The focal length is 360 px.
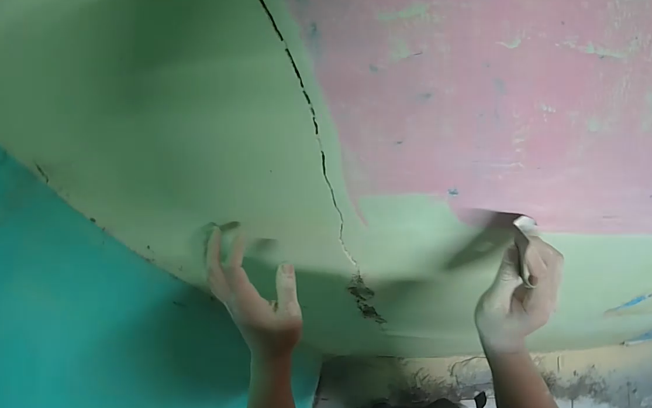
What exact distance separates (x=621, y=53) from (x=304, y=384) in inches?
55.53

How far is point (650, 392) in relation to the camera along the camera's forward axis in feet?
3.03

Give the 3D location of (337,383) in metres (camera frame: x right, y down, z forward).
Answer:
(0.034, 0.768, 1.411)

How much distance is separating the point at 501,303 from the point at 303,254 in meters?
0.27

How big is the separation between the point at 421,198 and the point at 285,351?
9.57 inches

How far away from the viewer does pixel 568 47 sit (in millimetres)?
165

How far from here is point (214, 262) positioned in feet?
1.31

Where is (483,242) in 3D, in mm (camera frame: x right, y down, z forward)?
(185, 43, 393)

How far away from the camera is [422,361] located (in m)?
1.36

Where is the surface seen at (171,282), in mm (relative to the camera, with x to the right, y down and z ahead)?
(-292, 140, 619)

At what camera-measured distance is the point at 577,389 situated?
3.563ft

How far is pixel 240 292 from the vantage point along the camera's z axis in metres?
0.39

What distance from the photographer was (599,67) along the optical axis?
16.9cm

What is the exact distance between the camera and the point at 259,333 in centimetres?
39.6

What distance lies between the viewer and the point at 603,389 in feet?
3.36
